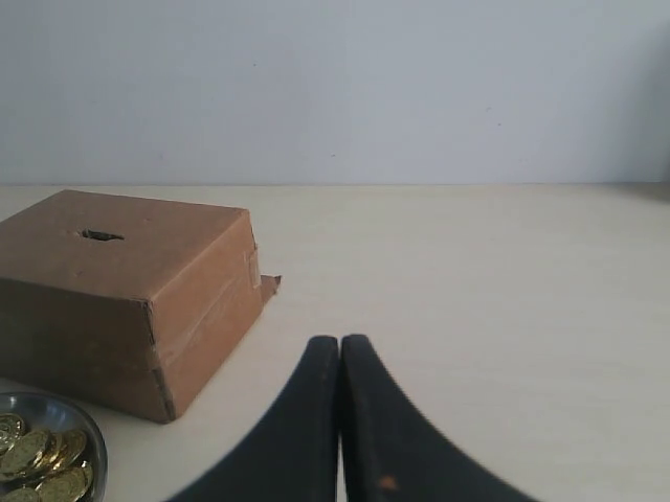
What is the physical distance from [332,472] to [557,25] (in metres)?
0.644

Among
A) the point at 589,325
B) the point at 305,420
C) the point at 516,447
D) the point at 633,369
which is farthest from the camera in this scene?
the point at 589,325

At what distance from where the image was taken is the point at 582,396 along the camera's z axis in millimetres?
376

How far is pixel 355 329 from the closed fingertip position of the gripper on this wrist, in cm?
34.2

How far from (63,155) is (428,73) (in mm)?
555

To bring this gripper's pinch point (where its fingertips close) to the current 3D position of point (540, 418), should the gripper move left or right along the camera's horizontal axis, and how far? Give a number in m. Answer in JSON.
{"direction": "right", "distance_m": 0.142}

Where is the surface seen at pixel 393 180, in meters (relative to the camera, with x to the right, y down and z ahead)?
(0.085, -0.071, 0.728)

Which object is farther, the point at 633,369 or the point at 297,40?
the point at 297,40

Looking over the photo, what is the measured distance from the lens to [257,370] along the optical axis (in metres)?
0.421

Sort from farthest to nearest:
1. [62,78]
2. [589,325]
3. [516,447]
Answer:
[62,78]
[589,325]
[516,447]

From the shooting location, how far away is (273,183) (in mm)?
759

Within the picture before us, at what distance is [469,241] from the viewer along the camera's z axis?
0.581 m

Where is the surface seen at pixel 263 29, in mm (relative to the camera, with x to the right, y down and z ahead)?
(-87, -252, 649)

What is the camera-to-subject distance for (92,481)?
1.080 feet

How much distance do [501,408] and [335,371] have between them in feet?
1.034

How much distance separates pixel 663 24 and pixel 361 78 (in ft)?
1.126

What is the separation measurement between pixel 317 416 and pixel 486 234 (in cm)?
53.9

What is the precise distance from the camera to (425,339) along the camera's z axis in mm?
440

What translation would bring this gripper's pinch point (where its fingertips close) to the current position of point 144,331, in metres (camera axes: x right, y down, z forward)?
(-0.122, 0.030, 0.212)

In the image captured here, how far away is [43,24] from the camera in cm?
69.0

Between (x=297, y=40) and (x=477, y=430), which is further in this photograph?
(x=297, y=40)

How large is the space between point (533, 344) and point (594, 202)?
0.299 metres

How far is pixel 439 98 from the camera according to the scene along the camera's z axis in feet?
2.162

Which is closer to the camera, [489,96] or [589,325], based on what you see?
[589,325]

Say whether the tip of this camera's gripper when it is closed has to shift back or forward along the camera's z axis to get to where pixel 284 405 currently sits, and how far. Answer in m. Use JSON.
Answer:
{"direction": "back", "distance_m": 0.034}

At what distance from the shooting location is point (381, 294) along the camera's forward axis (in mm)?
502

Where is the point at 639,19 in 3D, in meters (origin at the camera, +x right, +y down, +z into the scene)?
(0.341, -0.236, 0.580)
